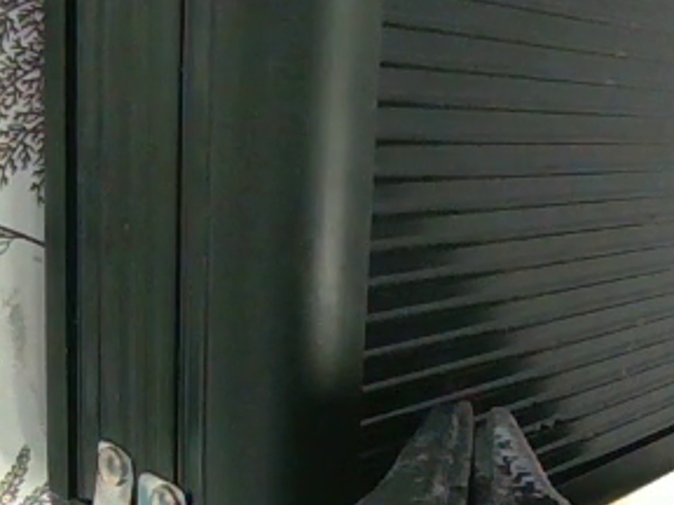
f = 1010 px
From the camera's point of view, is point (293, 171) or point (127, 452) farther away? point (127, 452)
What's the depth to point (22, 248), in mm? 172 millimetres
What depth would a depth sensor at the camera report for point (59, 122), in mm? 161 millimetres
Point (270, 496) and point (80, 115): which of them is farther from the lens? point (80, 115)
